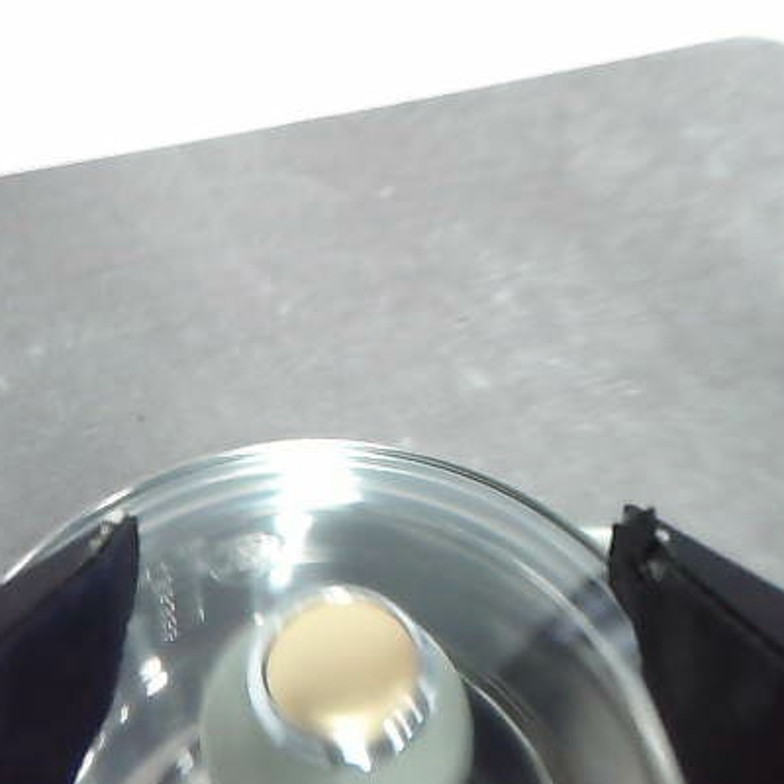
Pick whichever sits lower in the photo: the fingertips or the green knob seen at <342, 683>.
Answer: the green knob seen at <342, 683>
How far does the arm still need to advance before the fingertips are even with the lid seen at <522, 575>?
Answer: 16.0 cm
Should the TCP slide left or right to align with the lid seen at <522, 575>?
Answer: right
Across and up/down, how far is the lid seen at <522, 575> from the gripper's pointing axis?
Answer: right: 5.2 cm; down: 11.4 cm
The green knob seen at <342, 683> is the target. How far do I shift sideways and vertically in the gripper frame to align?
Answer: left: 0.9 cm; down: 7.3 cm
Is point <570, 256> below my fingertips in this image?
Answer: no
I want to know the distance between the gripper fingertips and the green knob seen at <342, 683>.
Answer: 9.2 cm
